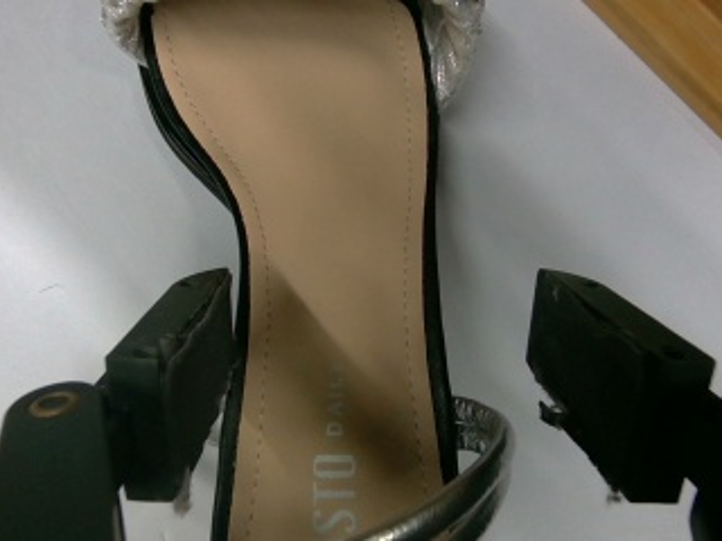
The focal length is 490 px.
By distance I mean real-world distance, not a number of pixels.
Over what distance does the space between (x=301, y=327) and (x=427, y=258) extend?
0.036 meters

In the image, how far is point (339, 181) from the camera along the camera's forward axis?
0.431 ft

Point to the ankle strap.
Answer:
[461, 479]

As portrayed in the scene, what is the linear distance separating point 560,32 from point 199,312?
15.2cm

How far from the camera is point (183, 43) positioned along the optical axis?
0.135 m

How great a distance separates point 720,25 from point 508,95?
0.070 meters

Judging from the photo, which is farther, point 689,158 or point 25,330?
point 689,158

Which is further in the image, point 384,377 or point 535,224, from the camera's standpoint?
point 535,224

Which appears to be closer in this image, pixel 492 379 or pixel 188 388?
pixel 188 388

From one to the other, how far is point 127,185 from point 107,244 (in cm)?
1.9

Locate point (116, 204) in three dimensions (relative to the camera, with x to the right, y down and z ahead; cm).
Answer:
(-7.5, -2.0, 14.6)

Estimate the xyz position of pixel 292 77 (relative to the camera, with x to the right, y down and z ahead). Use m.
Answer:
(-0.020, -0.055, 0.138)

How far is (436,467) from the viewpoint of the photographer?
91mm

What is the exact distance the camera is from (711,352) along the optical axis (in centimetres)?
16.3

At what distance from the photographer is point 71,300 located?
0.143 metres

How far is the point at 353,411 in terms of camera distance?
0.107 m

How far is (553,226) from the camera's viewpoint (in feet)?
0.526

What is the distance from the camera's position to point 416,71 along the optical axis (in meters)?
0.141
